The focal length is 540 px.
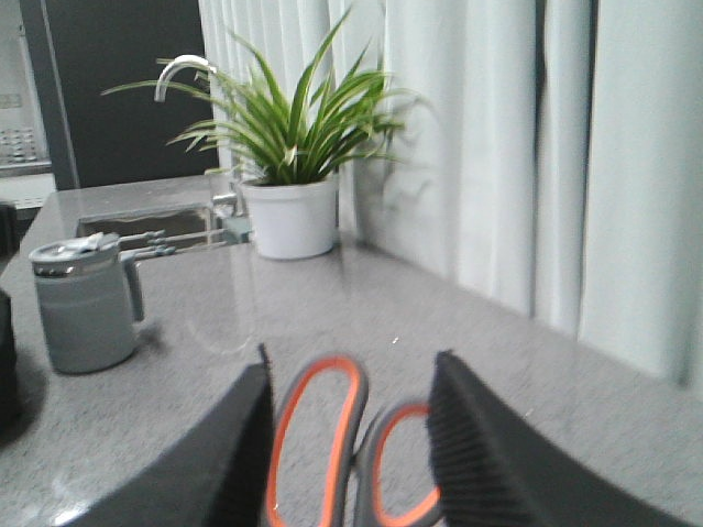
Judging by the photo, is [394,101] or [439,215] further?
[394,101]

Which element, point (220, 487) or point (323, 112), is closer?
point (220, 487)

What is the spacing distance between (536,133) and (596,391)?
302 mm

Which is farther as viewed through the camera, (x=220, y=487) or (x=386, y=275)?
(x=386, y=275)

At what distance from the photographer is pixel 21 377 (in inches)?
22.96

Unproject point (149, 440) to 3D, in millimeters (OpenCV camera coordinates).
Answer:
(-169, 148, 459)

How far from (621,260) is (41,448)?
55.3 centimetres

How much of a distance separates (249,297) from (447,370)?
711mm

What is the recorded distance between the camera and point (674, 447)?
414 millimetres

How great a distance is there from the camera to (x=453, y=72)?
2.441 feet

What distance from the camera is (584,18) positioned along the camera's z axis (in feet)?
1.745

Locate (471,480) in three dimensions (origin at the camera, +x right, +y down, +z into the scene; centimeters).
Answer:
(1.9, 3.4, 8.5)

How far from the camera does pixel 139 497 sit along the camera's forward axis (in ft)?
0.224

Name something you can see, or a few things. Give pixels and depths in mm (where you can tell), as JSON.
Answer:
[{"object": "grey lidded mug", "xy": [81, 308], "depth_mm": 563}, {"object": "potted plant", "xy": [290, 213], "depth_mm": 926}, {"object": "tap", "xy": [188, 61]}]

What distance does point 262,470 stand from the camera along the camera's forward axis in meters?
0.096

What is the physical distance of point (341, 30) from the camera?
1.014 meters

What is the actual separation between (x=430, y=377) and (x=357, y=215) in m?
0.584

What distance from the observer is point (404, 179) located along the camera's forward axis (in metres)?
0.886
